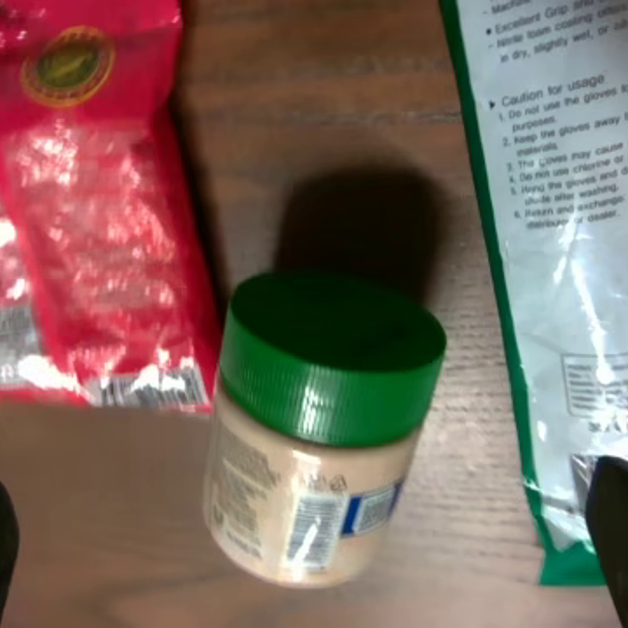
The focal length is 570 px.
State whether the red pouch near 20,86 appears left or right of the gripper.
Left, judging by the image.
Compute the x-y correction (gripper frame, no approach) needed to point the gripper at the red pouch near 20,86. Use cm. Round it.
Shift 8 cm left and 6 cm up.
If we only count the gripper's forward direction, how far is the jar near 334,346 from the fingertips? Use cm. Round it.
Around 6 cm to go.
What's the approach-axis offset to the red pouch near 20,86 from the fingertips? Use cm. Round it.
The red pouch near 20,86: 11 cm.
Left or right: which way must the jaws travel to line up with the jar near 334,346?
Right, as far as I can tell.
